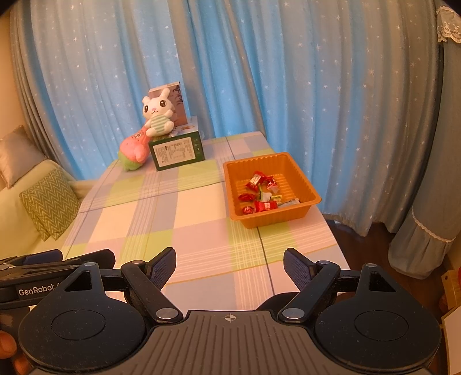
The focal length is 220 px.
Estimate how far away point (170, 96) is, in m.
0.80
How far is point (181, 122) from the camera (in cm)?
87.7
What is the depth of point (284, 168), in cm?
67.8
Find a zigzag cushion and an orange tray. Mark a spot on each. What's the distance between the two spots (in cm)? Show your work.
Zigzag cushion: at (49, 202), depth: about 107.5 cm
Orange tray: at (299, 172), depth: about 57.7 cm
Gap in the image plane: about 140.4 cm
Depth gap = 107.5 - 57.7 = 49.8 cm
Straight-line distance = sqrt(gap in the image plane^2 + depth gap^2) = sqrt(140.4^2 + 49.8^2) = 149.0 cm
